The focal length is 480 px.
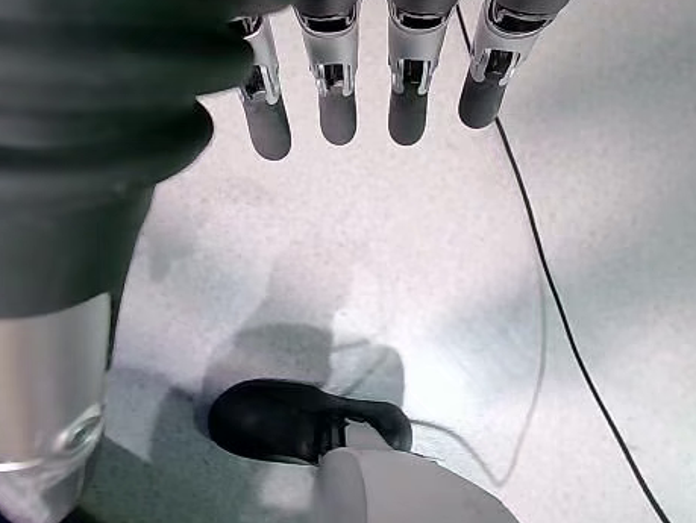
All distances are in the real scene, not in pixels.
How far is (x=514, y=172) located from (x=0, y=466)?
1.778 feet

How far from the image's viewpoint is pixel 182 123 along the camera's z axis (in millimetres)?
57

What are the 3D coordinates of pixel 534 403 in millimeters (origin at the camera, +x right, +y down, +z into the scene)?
(195, 149, 503)

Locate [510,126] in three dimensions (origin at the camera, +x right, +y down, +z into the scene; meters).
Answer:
(0.187, -0.156, 0.544)

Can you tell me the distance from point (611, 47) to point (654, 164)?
152 millimetres

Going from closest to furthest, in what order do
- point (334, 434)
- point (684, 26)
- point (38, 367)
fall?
point (38, 367), point (334, 434), point (684, 26)

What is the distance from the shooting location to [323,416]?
47.0 cm

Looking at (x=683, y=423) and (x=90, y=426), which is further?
(x=683, y=423)

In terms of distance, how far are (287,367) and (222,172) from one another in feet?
0.736

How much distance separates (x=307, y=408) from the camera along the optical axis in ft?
1.560

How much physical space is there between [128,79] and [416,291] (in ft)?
1.592

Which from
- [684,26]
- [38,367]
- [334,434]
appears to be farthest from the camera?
[684,26]

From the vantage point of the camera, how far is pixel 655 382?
1.666ft

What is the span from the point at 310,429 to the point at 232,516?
4.31 inches

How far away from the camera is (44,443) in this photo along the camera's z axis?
0.074 metres

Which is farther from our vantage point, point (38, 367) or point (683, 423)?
point (683, 423)

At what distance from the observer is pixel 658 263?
52.6 cm

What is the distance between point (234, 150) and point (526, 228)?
338mm

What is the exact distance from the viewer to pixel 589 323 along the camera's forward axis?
1.691 feet

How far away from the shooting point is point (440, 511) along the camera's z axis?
0.225m

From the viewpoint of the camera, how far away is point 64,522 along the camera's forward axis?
40.2cm

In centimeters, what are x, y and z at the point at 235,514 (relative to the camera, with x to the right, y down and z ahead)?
(-10.6, 23.8, 46.7)
